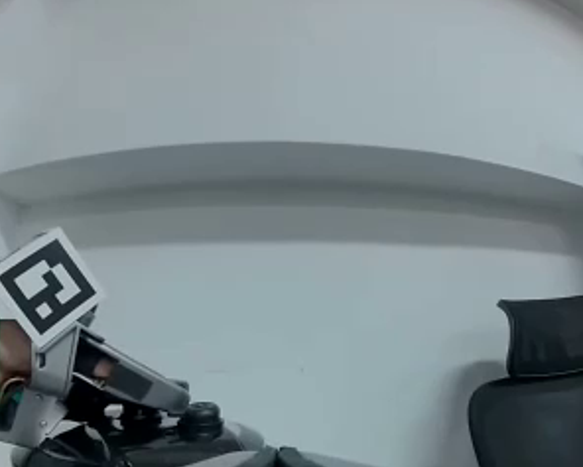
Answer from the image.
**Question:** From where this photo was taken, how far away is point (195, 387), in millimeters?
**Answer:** Estimated at 535 mm.

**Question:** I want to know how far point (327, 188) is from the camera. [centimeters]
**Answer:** It's about 74.0 cm away.

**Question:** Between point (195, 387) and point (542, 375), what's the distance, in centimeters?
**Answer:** I get 68.3 cm.

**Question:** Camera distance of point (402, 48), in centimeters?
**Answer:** Looks like 77.0 cm.

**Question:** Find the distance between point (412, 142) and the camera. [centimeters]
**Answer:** The camera is 62.6 cm from point (412, 142).

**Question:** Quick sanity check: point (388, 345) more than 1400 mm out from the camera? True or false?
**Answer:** false

